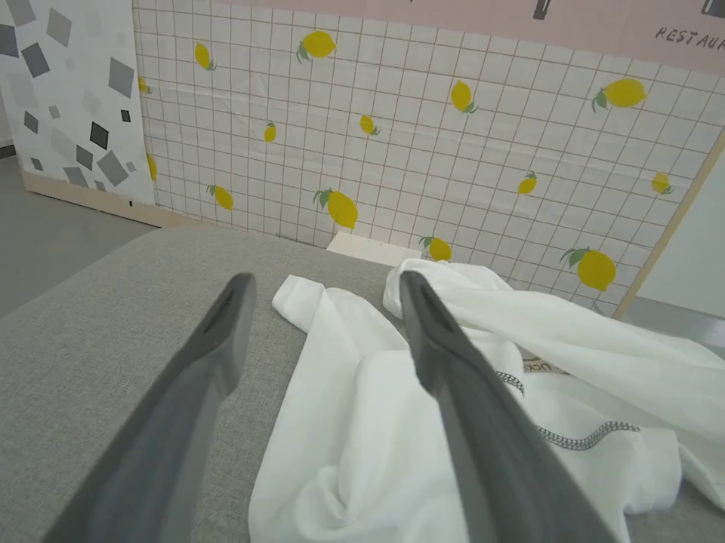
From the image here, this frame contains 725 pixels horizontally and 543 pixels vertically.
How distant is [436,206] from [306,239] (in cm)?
34.6

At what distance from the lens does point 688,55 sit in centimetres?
67.0

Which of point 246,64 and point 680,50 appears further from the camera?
point 246,64

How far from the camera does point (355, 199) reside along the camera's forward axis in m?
0.92

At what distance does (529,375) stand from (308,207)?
754 mm

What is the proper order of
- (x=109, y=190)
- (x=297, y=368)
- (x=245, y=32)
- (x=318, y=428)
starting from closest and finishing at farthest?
(x=318, y=428)
(x=297, y=368)
(x=245, y=32)
(x=109, y=190)

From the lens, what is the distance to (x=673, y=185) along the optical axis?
0.78m

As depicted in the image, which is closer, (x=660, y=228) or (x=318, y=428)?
(x=318, y=428)

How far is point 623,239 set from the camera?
2.778 ft

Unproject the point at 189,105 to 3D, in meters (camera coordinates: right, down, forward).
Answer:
(-0.438, -0.425, 0.880)

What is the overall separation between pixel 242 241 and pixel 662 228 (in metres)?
0.85

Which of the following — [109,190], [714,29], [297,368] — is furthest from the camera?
[109,190]

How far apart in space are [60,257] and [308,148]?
75.0 centimetres

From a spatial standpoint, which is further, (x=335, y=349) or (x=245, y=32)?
(x=245, y=32)

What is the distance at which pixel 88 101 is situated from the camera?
92.0 centimetres

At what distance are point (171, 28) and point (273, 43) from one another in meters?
0.26

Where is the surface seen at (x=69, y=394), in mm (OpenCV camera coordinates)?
(-189, 81, 217)

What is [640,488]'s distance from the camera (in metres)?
0.22

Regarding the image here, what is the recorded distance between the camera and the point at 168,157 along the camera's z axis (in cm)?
96.6

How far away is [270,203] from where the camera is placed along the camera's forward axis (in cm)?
97.5

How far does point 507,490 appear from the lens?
0.07 metres

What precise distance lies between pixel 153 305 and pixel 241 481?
0.18 meters

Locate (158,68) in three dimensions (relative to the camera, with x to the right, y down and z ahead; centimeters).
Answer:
(-50.8, -51.1, 84.4)
